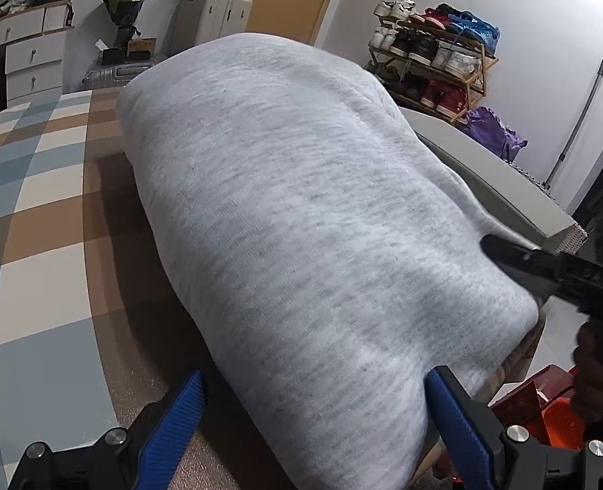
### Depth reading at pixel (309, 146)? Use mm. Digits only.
127

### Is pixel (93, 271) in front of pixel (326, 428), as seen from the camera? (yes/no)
No

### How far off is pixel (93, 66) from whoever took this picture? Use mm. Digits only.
1172

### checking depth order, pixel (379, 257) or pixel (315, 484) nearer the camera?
pixel (315, 484)

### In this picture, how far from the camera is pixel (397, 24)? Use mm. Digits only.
1865

